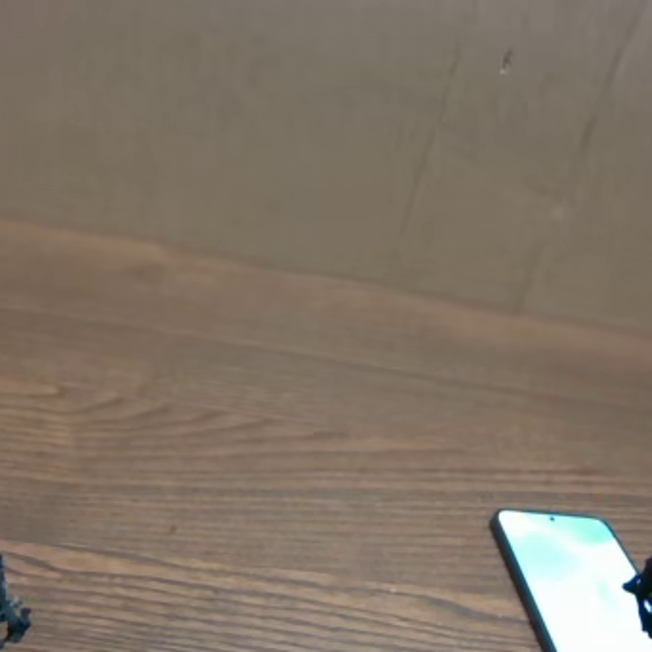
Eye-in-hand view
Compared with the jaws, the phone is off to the right.
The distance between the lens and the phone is thirty-four centimetres.
